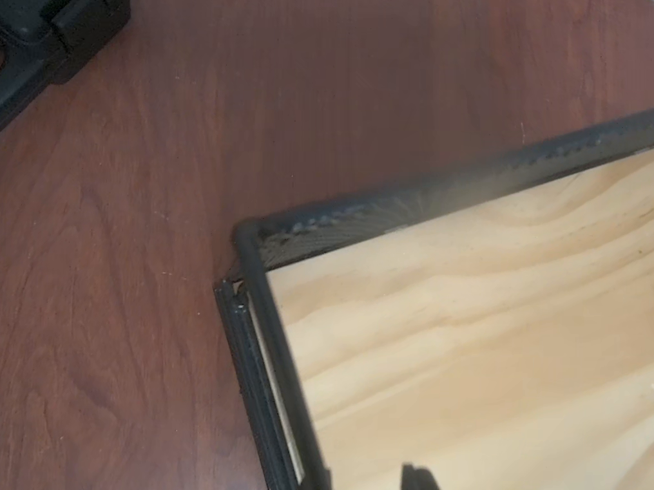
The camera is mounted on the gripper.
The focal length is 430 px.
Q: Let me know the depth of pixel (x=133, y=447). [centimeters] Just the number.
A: 29.7
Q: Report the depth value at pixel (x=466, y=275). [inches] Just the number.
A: 6.2
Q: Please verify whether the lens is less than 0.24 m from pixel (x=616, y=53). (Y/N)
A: N
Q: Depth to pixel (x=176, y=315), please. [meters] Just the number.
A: 0.307
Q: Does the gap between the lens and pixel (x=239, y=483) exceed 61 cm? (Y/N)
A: N
